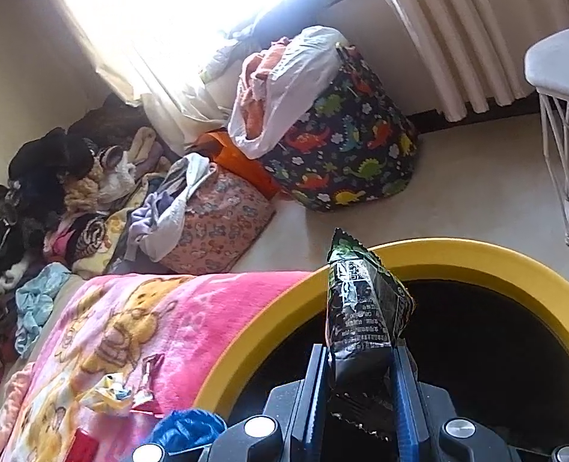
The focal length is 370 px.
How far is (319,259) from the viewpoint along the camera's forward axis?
1239mm

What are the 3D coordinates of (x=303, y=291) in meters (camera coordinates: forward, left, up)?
(0.272, -0.014, -0.045)

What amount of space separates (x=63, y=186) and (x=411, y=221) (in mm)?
1631

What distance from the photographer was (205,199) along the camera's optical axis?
151.5 centimetres

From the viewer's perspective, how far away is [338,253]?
14.9 cm

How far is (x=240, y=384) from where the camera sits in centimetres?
25.5

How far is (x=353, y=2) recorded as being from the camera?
3.679 ft

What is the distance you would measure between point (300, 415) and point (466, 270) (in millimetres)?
161

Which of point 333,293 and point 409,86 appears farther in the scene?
point 409,86

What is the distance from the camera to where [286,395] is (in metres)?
0.095

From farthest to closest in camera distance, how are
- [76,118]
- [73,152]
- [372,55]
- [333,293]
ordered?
[76,118], [73,152], [372,55], [333,293]

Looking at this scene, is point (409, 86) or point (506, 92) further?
point (409, 86)

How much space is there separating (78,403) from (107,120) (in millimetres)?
1755

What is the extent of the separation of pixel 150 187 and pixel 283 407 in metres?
1.911

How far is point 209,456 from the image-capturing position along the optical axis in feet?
0.222

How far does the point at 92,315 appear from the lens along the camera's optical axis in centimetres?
69.3

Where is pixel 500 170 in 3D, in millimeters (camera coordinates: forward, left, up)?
(984, -649, 202)

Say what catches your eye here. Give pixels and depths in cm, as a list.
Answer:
- dark wrapper [362, 316]: 11.8 cm
